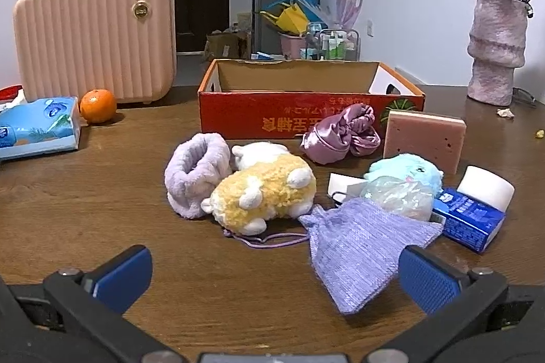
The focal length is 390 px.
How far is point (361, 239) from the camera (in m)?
0.28
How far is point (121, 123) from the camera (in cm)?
61.0
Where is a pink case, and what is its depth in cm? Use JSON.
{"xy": [95, 41], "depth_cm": 61.1}
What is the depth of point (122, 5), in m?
0.59
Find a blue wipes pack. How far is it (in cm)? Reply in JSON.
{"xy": [35, 126], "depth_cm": 47.5}
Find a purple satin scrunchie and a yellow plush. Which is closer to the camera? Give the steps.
Purple satin scrunchie: at (338, 134), depth ~ 46.8 cm
Yellow plush: at (261, 193), depth ~ 34.1 cm
Comparison: 34.1 < 46.8
Closer to the camera: yellow plush
